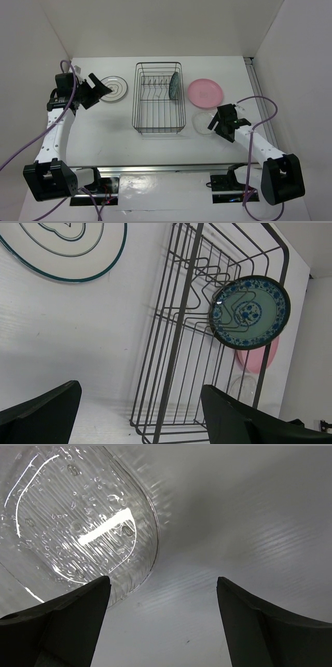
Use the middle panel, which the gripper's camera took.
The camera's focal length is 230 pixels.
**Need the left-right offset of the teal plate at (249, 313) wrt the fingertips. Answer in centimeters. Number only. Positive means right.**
20.5

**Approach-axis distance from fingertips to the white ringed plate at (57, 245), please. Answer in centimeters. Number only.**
21.6

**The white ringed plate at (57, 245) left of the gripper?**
Yes

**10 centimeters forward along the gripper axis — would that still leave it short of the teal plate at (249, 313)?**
Yes

